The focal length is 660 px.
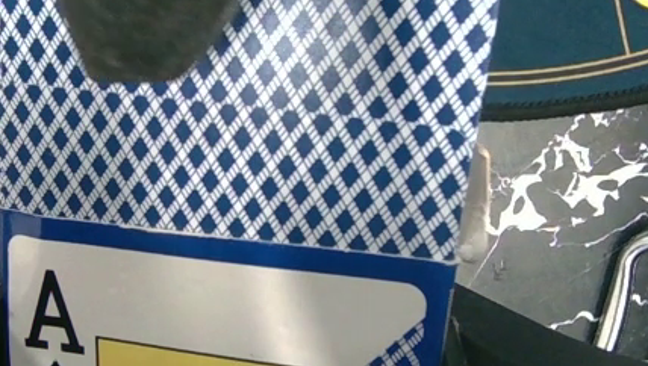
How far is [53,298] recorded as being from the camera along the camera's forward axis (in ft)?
0.29

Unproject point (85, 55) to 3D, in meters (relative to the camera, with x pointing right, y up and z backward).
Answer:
(-0.026, 0.014, -0.069)

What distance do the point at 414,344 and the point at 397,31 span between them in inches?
1.55

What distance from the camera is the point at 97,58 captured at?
69mm

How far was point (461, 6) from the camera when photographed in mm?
76

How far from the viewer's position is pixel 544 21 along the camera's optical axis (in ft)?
1.06

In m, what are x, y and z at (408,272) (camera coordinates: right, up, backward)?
(0.010, -0.011, -0.085)

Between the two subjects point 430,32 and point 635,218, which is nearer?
point 430,32

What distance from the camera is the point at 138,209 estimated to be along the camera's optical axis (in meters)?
0.09

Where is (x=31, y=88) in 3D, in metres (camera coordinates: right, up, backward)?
(-0.038, 0.012, -0.081)

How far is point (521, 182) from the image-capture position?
34.1 cm

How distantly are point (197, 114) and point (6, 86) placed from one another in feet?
0.09

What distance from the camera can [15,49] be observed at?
0.08 m

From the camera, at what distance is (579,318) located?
13.91 inches

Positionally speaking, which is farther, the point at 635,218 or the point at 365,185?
the point at 635,218

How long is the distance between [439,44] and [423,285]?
30 millimetres

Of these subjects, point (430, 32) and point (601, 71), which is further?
point (601, 71)

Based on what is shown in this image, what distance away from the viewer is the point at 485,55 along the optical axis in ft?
0.25

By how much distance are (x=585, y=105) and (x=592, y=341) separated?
0.12m
